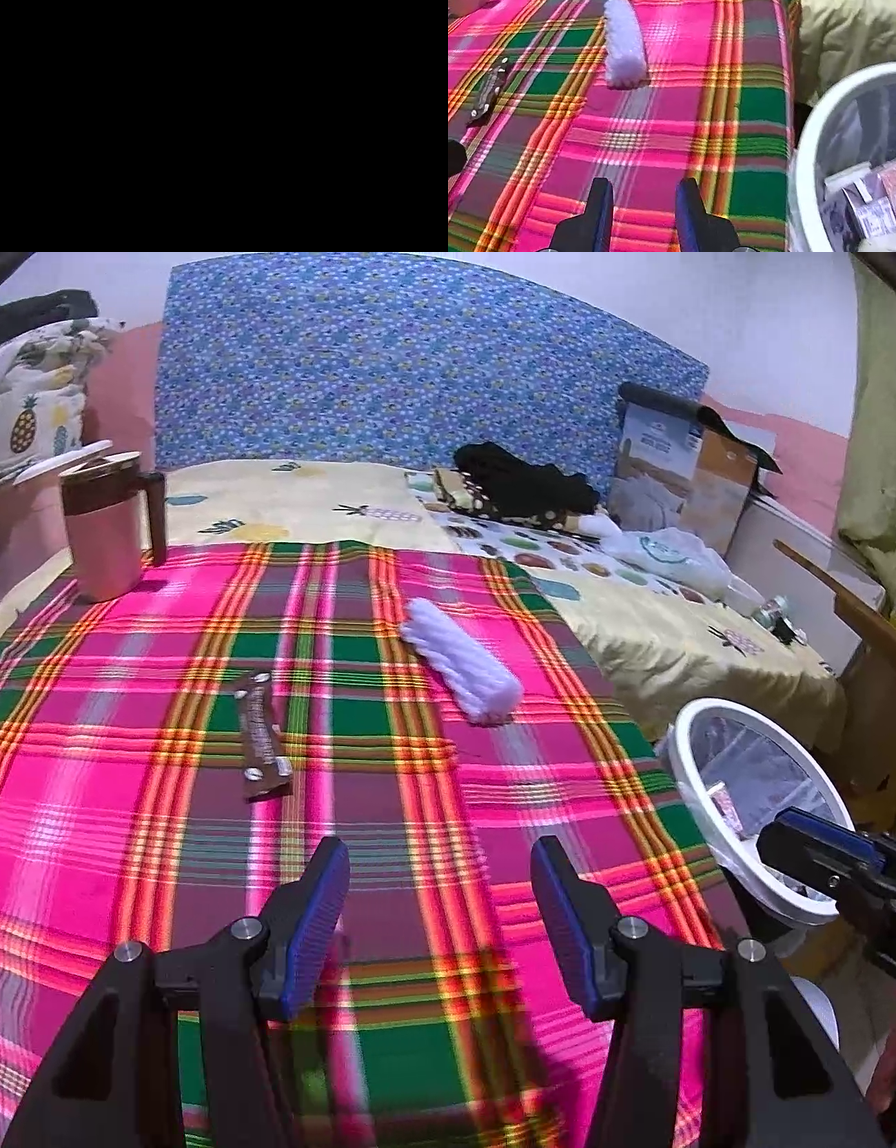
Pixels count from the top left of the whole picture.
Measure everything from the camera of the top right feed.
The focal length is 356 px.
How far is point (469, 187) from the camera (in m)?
0.247
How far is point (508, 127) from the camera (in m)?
0.292
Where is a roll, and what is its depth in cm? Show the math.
Location: (624, 49)
Opposite edges: (605, 43), (643, 41)
Size in pixels = sqrt((643 - 605)**2 + (43 - 41)**2) = 38 px
Actual size ~ 3.3 cm
Depth = focal length * actual size / size in pixels = 356 * 3.3 / 38 = 30.9 cm
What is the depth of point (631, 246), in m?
0.191
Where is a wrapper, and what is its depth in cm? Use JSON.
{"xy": [487, 94], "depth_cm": 32.1}
